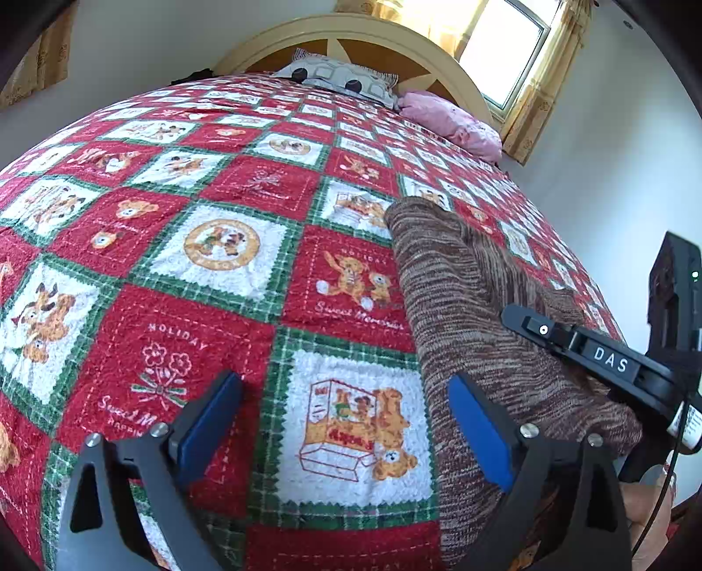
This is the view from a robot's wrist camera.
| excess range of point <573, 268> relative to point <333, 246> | 30.3 centimetres |
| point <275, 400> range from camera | 11.0 centimetres |
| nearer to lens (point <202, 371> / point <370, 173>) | point <202, 371> |
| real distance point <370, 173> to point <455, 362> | 26.3 centimetres |
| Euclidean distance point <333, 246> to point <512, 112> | 187.6 centimetres |
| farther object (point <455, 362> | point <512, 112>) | point <512, 112> |
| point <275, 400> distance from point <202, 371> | 3.5 centimetres |
